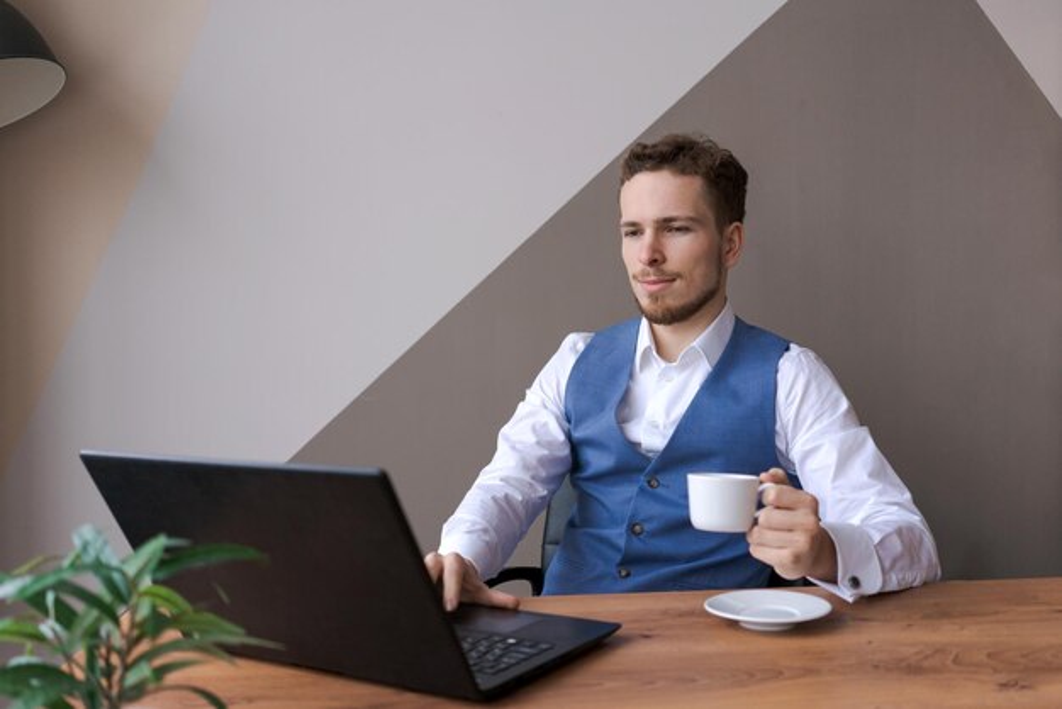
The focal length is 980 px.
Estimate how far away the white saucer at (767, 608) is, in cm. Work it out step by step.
Endpoints: (703, 608), (832, 608)
Physical size ≈ 15.7 cm
Size in the image = 832 − 703 = 129 px
Depth = focal length × physical size ÷ size in the image = 980 × 15.7 ÷ 129 = 119.3 cm
